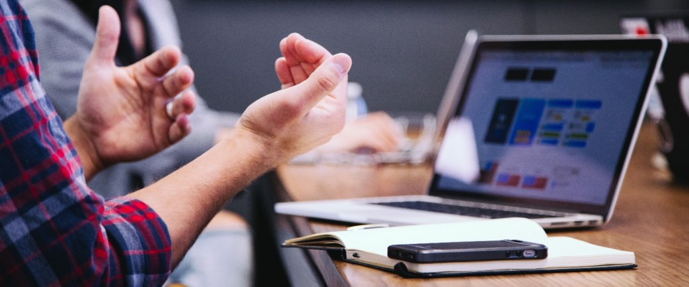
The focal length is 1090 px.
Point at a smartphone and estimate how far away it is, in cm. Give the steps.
Pixel: (467, 250)
Edges: (388, 253), (546, 249)
Size in pixels = √((546 − 388)² + (253 − 249)²) = 158 px
True size ≈ 11.6 cm
Depth = focal length × true size / size in pixels = 1090 × 11.6 / 158 = 80.0 cm
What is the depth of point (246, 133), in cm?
92.5
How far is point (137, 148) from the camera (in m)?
1.133
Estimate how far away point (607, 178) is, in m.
1.009
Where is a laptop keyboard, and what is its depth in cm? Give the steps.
Pixel: (464, 209)
Edges: (373, 203), (565, 213)
Size in pixels = √((565 − 373)² + (213 − 203)²) = 192 px
True size ≈ 18.4 cm
Depth = focal length × true size / size in pixels = 1090 × 18.4 / 192 = 104.5 cm
